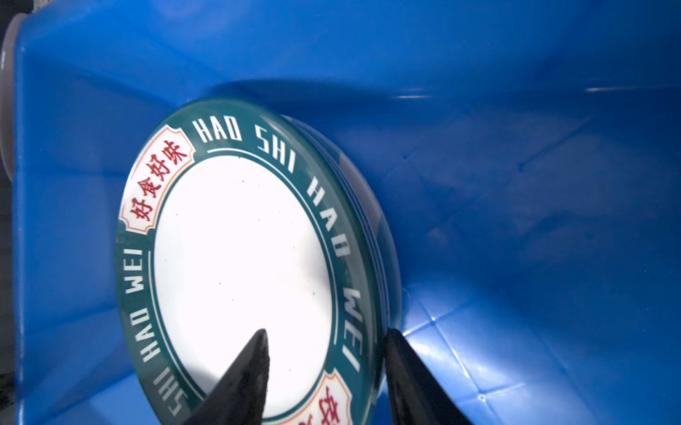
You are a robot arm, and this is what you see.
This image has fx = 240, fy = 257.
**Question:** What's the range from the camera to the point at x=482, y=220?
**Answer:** The distance between the lens and the point at x=482, y=220 is 11.3 cm.

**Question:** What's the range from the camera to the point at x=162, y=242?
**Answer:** The distance between the lens and the point at x=162, y=242 is 17.5 cm.

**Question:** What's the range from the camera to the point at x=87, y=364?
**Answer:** The distance between the lens and the point at x=87, y=364 is 17.5 cm.

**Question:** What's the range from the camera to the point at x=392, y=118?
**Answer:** The distance between the lens and the point at x=392, y=118 is 12.8 cm.

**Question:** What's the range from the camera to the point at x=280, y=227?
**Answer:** The distance between the lens and the point at x=280, y=227 is 12.5 cm.

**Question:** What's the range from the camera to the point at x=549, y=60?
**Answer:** The distance between the lens and the point at x=549, y=60 is 8.1 cm.

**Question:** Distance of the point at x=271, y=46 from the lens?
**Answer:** From the lens, the point at x=271, y=46 is about 10.5 cm away.

